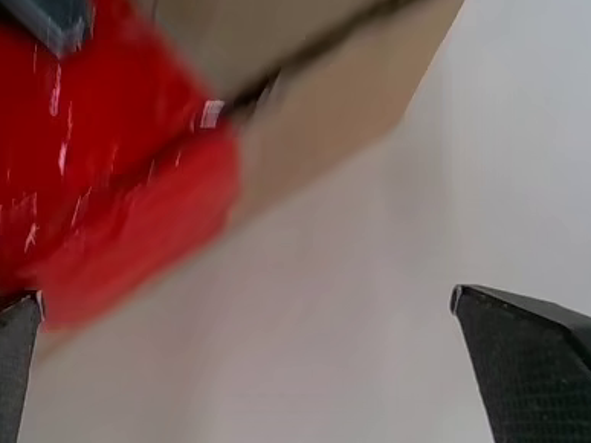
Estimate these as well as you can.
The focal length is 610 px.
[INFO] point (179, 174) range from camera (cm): 10.0
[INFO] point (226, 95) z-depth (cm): 10.4
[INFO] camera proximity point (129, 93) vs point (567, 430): point (567, 430)
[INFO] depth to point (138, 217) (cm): 10.1
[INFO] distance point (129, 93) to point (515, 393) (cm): 7.4
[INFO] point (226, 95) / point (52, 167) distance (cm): 3.2
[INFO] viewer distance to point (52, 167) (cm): 9.4
